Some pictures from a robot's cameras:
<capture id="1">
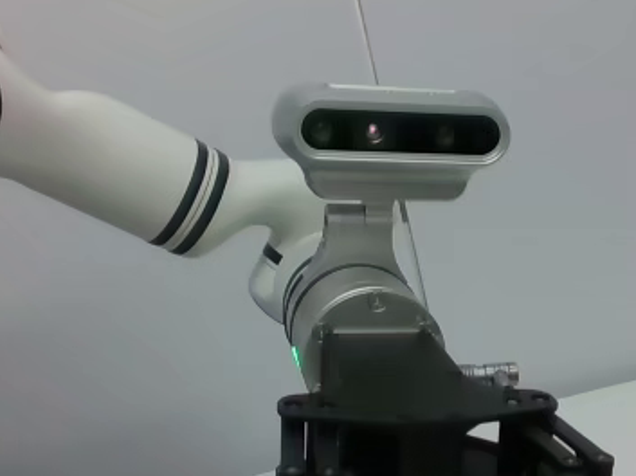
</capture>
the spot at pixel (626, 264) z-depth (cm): 86
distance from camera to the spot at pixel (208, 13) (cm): 83
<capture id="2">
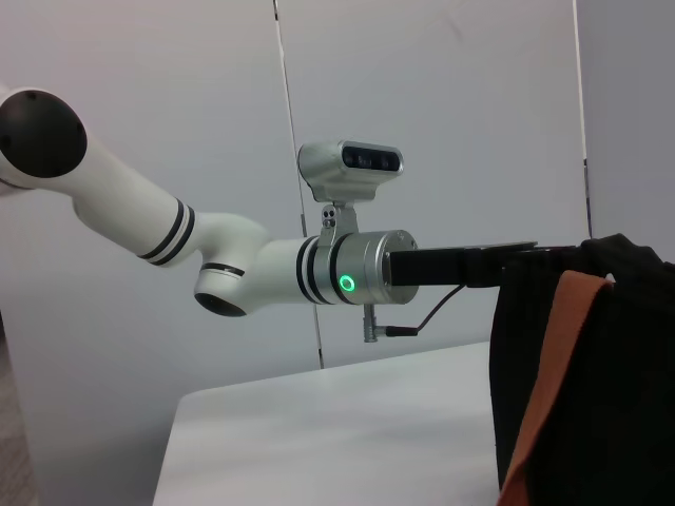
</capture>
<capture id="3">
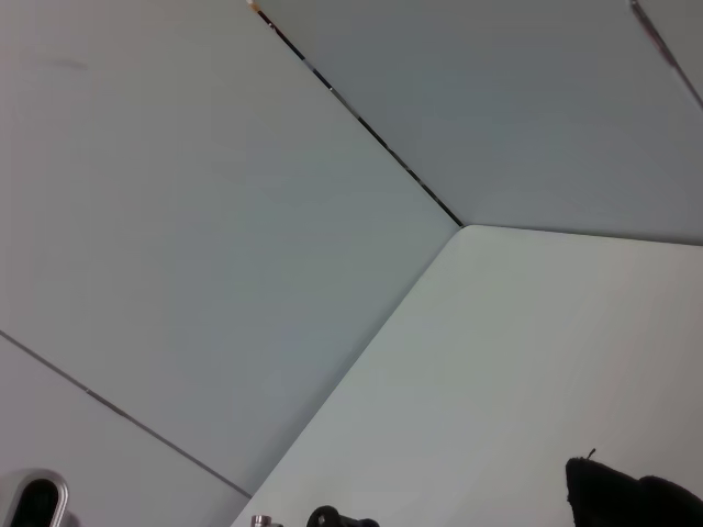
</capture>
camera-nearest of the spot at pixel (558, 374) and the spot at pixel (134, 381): spot at pixel (558, 374)
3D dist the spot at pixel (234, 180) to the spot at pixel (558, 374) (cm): 37
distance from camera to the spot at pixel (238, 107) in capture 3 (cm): 68
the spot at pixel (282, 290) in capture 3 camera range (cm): 73
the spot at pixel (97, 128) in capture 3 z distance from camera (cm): 63
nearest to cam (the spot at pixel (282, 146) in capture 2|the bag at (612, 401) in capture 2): bag at (612, 401) in capture 2
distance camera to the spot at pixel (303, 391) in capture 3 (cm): 75
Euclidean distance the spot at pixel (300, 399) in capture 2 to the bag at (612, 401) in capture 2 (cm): 51
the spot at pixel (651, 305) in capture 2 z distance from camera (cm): 27
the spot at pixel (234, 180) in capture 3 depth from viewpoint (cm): 69
